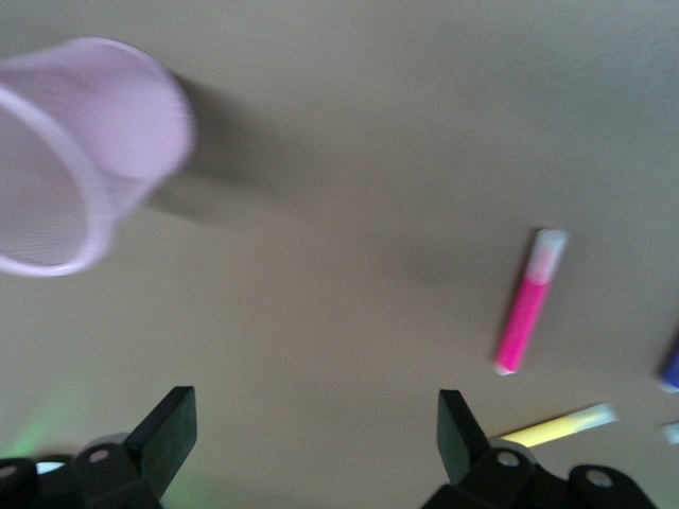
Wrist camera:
- the pink marker width across (meters): 0.02
- the pink cup depth (meters): 0.23
